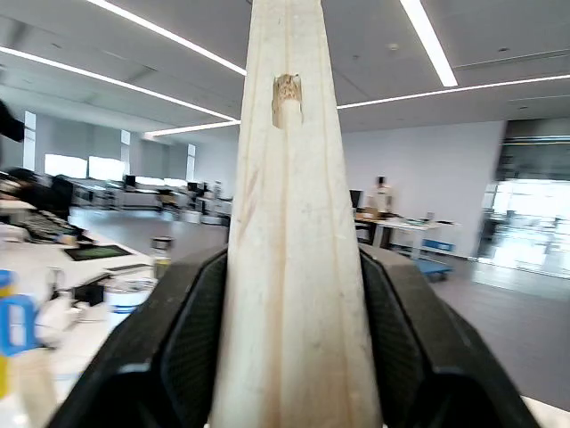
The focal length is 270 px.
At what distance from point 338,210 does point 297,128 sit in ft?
0.12

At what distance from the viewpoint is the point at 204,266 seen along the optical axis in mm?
73

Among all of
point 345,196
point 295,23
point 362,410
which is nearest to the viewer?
point 362,410

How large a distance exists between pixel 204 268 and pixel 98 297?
0.90m

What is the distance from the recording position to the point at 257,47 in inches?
4.58

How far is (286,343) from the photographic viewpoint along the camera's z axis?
0.217 ft

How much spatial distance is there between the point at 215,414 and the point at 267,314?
2.6 cm

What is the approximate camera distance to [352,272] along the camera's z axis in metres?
0.07

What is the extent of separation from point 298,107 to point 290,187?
0.04 m

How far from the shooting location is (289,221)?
81 millimetres

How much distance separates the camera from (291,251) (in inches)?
3.01

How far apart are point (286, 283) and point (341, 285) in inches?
0.58

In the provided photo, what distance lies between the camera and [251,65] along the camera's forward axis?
0.365 feet

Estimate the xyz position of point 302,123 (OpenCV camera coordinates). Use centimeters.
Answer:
(0.4, -3.9, 9.7)

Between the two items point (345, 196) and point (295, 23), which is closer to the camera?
point (345, 196)

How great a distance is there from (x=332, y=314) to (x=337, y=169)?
0.155 feet

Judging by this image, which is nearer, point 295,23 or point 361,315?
point 361,315

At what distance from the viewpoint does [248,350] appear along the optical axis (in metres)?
0.07

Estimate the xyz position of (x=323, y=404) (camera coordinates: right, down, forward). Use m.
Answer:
(0.007, 0.039, 0.061)

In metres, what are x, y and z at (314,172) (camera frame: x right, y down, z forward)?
(0.008, -0.020, 0.089)

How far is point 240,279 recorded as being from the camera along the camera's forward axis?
0.248 feet

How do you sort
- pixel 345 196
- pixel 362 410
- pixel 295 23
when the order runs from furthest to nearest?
pixel 295 23, pixel 345 196, pixel 362 410

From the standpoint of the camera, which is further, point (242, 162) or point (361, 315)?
point (242, 162)
